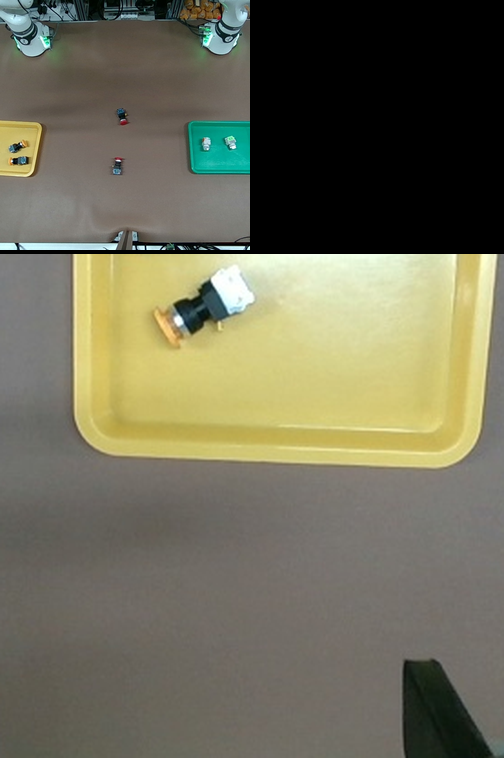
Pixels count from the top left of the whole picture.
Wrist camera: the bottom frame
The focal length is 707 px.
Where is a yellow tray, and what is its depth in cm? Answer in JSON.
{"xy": [364, 343], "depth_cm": 58.7}
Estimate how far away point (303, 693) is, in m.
0.643
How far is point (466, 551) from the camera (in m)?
0.615
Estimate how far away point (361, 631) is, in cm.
63.1
